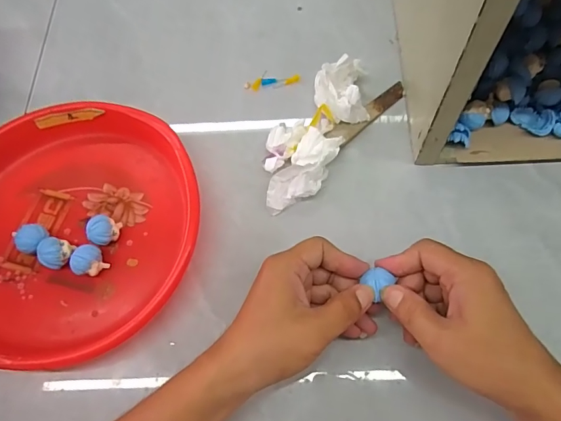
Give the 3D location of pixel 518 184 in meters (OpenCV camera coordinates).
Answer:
(0.233, -0.026, 0.396)

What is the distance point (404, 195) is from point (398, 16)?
0.24 metres

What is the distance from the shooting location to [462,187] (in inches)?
15.85

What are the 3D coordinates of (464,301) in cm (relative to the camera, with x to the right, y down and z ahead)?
(12.4, 6.1, 27.5)

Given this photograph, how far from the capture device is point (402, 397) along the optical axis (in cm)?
33.8

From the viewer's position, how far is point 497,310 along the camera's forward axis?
26.6 cm

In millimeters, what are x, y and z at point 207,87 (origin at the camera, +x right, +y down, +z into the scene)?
(-82, -139, 480)

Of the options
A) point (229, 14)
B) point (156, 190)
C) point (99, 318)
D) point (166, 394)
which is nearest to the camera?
point (166, 394)

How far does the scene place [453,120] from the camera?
1.137ft

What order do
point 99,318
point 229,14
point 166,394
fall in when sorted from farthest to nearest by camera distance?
point 229,14 → point 99,318 → point 166,394

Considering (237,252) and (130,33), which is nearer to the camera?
(237,252)

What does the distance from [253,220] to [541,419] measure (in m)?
0.28

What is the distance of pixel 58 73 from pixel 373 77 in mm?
367

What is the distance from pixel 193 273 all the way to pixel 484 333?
0.25m

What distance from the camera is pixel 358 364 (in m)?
0.35

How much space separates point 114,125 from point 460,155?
35.1 cm

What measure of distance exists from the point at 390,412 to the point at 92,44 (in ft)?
1.69

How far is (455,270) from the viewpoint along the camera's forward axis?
0.930 feet

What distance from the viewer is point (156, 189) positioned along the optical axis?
427 millimetres

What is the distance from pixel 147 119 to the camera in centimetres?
42.7

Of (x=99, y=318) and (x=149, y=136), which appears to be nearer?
(x=99, y=318)

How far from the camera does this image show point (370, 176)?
41.4cm
